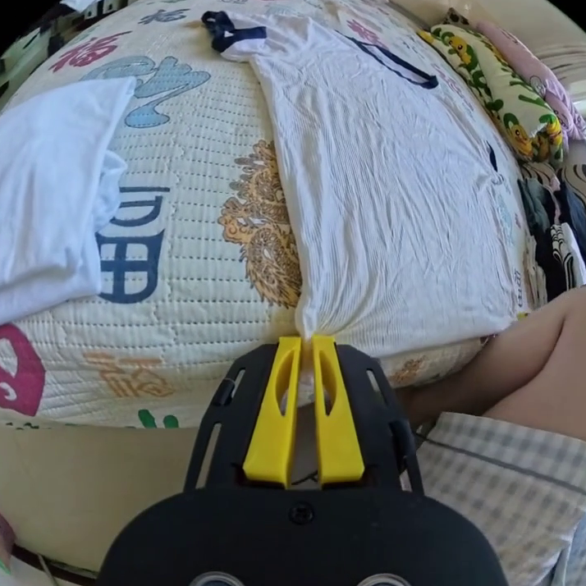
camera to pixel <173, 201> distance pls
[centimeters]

15.1

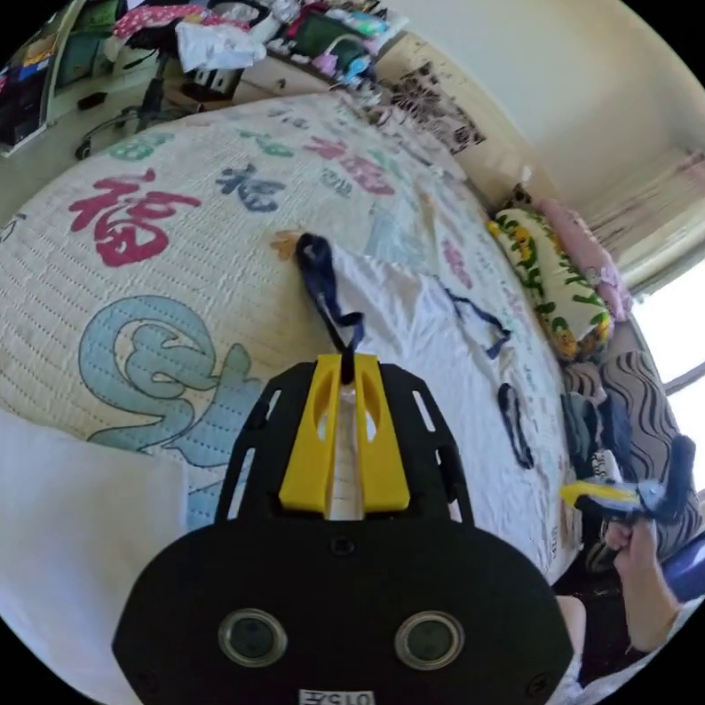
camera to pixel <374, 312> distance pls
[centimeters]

26.8

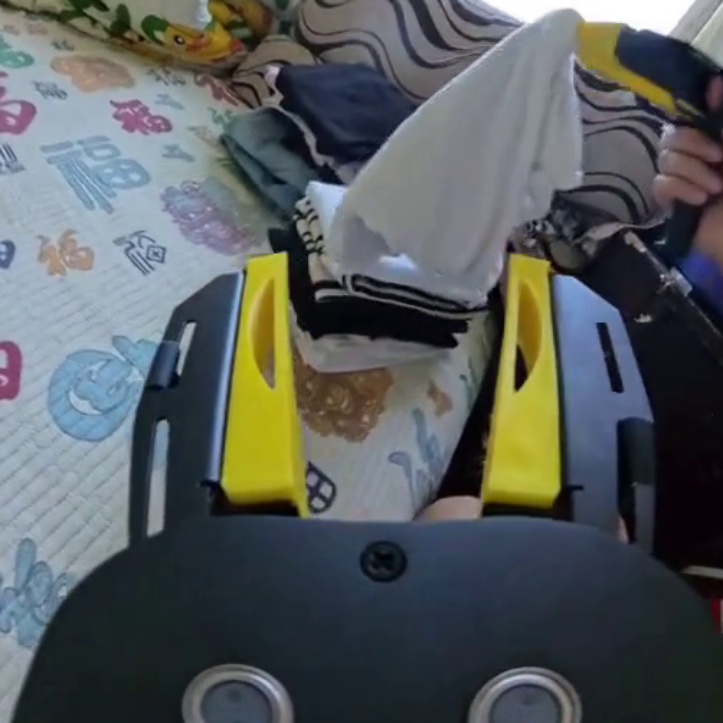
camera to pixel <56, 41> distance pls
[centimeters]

58.0

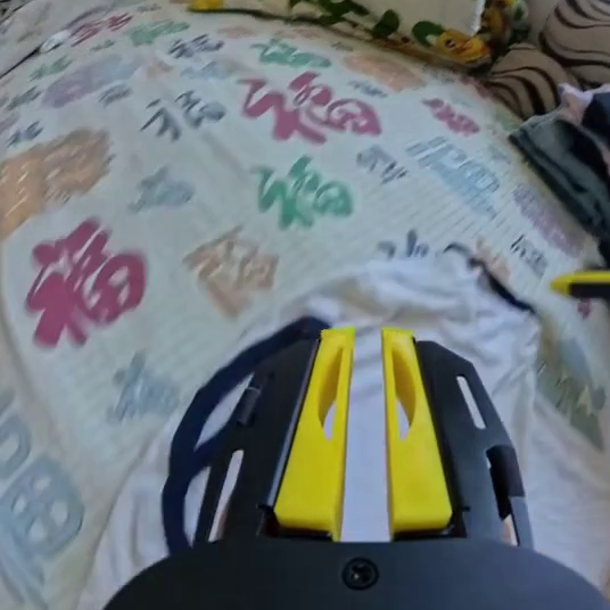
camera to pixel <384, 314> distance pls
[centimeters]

30.4

